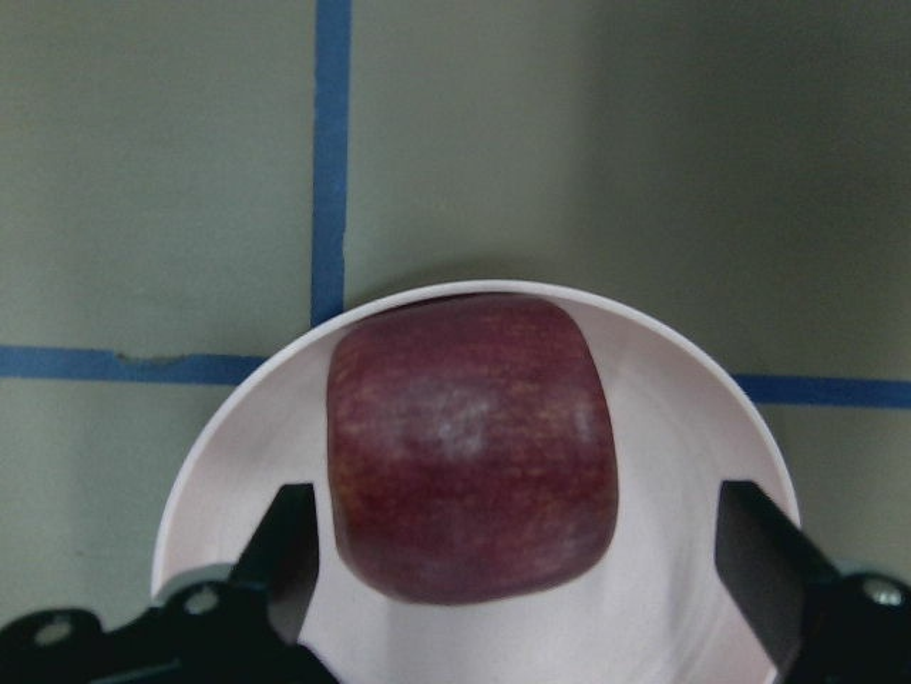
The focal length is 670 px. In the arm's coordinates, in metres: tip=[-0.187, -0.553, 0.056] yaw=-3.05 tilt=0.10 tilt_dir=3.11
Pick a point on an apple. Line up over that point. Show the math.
Apple: at (473, 462)
Going straight down, the gripper lands at: (514, 501)
Offset right in the picture: about -0.011 m
Offset up in the picture: about 0.019 m
Picture right, in the arm's axes = (cos(yaw), sin(yaw)) = (cos(-3.05), sin(-3.05)) = (-0.996, -0.091)
Picture up, in the arm's axes = (-sin(yaw), cos(yaw)) = (0.091, -0.996)
Move = offset right * picture right + offset up * picture up = -0.011 * (-0.996, -0.091) + 0.019 * (0.091, -0.996) = (0.013, -0.018) m
Target = tip + move = (-0.187, -0.553) + (0.013, -0.018) = (-0.174, -0.571) m
Length of the move = sqrt(0.013^2 + (-0.018)^2) = 0.022 m
Already lined up (within 0.02 m)? 0.022 >= 0.02, so no
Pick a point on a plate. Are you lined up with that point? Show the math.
Plate: at (649, 616)
Going straight down, the gripper lands at: (514, 501)
Offset right in the picture: about 0.056 m
Offset up in the picture: about -0.075 m
Picture right, in the arm's axes = (cos(yaw), sin(yaw)) = (cos(-3.05), sin(-3.05)) = (-0.996, -0.091)
Picture up, in the arm's axes = (-sin(yaw), cos(yaw)) = (0.091, -0.996)
Move = offset right * picture right + offset up * picture up = 0.056 * (-0.996, -0.091) + (-0.075) * (0.091, -0.996) = (-0.063, 0.070) m
Target = tip + move = (-0.187, -0.553) + (-0.063, 0.070) = (-0.250, -0.483) m
Length of the move = sqrt((-0.063)^2 + 0.070^2) = 0.094 m
Lined up (within 0.02 m)? 0.094 >= 0.02, so no
